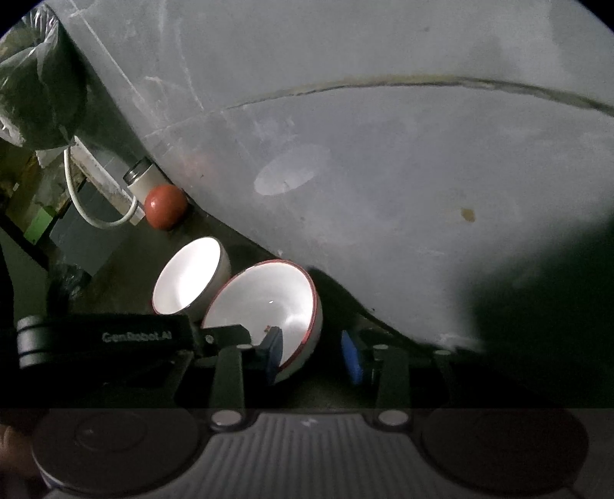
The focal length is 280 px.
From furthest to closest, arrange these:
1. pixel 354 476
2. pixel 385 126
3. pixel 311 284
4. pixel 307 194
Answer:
pixel 311 284 > pixel 307 194 > pixel 385 126 > pixel 354 476

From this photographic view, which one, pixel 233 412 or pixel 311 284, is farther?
pixel 311 284

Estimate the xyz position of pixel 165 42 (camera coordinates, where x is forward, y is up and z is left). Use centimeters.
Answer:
(9.1, 10.6, 7.0)

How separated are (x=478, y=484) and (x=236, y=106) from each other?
0.467 feet

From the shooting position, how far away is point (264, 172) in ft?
0.463

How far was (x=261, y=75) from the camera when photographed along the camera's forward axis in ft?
0.257

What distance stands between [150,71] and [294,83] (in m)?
0.132

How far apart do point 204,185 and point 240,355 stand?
0.224 meters

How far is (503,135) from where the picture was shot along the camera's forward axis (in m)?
0.042

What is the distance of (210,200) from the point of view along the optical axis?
0.292 meters

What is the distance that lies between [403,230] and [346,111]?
0.149 feet

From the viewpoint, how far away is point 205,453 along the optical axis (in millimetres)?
42

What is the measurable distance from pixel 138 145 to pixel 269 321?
44.9cm

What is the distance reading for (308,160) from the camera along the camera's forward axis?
104 mm

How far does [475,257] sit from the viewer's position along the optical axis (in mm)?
77

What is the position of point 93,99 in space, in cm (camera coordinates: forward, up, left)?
(36.9, 33.1, 43.6)

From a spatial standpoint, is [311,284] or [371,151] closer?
[371,151]

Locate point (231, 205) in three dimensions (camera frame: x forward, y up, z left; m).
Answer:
(0.238, 0.052, 0.069)

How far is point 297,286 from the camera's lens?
18.3cm

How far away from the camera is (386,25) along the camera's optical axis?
0.130 feet

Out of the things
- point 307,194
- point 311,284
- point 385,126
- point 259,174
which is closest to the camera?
point 385,126

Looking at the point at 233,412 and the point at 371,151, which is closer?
the point at 233,412

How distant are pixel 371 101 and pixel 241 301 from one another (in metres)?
0.157
